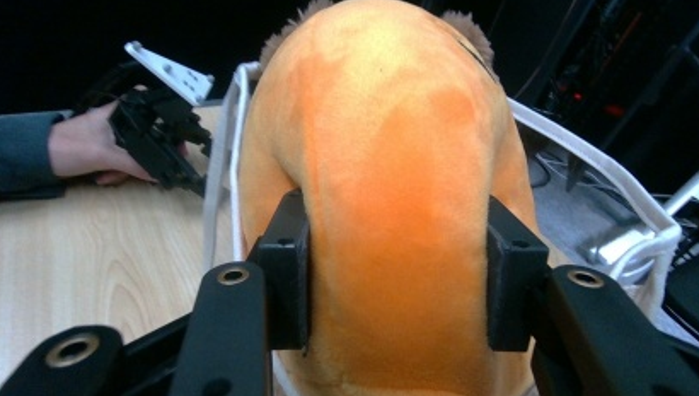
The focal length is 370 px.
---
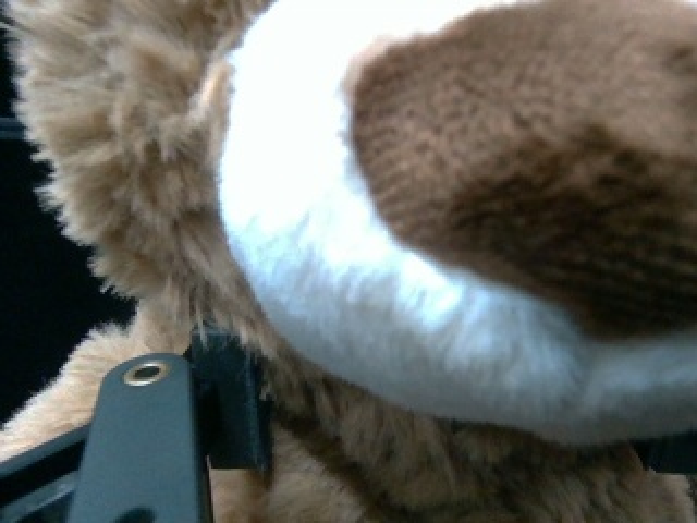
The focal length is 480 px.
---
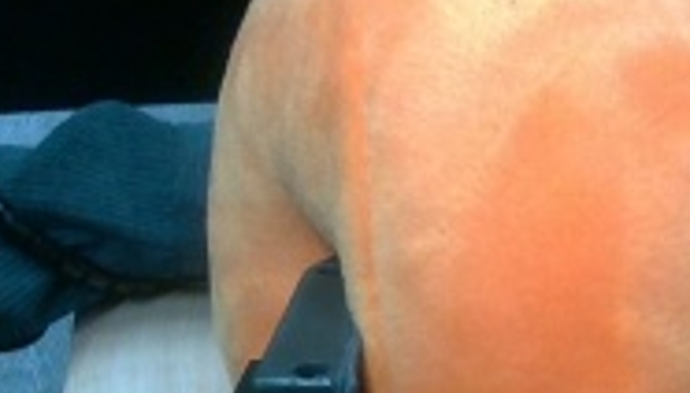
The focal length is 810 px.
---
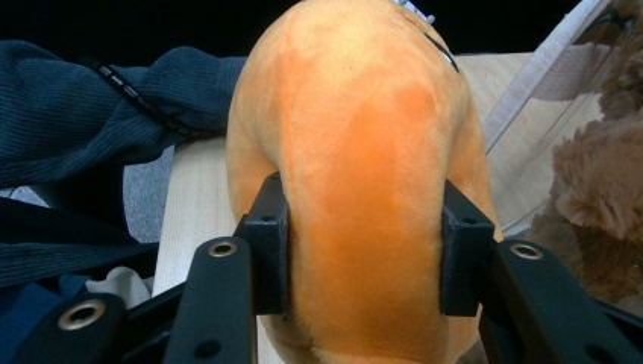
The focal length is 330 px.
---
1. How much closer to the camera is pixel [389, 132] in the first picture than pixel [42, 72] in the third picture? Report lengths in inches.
49.4in
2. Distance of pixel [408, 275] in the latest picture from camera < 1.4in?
no
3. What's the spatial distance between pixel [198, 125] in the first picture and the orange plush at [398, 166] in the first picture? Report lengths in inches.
15.3in
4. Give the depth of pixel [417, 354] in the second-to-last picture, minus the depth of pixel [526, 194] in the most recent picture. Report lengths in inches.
-9.2in
